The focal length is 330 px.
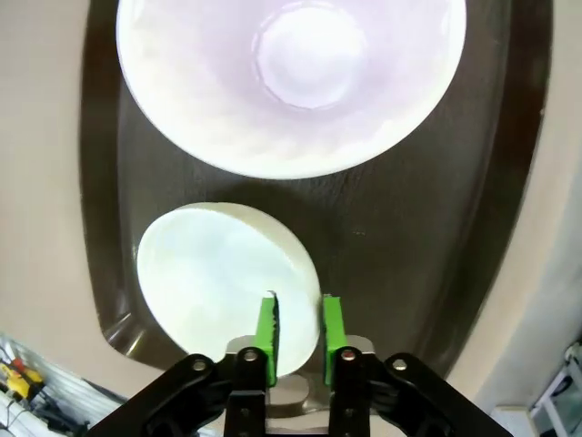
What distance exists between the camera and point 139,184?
21.8 centimetres

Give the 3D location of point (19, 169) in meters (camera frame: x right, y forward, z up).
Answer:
(-0.257, 0.228, 0.052)

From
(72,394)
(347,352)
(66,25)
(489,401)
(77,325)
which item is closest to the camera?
(347,352)

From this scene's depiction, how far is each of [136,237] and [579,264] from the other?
5.103 feet

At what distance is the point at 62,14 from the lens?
0.175 metres

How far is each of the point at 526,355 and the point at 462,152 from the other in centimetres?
156.4

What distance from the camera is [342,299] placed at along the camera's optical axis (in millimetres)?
231

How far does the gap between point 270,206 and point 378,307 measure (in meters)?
0.106

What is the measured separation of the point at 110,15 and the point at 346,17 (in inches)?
6.17

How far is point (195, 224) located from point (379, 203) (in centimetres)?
11.2

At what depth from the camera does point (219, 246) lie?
0.597 ft

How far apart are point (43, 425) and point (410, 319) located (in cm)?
102.0

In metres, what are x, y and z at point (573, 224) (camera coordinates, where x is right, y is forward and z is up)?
(1.101, 0.977, 0.005)

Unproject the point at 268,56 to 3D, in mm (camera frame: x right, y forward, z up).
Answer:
(-16, 176, 99)

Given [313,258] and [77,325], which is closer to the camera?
[313,258]

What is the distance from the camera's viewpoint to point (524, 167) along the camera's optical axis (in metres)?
0.160

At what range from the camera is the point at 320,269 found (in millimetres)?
224

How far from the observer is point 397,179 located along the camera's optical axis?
0.196m

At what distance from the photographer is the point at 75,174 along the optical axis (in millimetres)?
221

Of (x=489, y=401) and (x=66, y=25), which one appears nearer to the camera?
(x=66, y=25)

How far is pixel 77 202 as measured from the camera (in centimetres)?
23.0

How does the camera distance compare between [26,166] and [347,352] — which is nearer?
[347,352]

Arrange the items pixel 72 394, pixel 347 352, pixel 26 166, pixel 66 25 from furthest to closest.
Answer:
pixel 72 394 > pixel 26 166 > pixel 66 25 > pixel 347 352
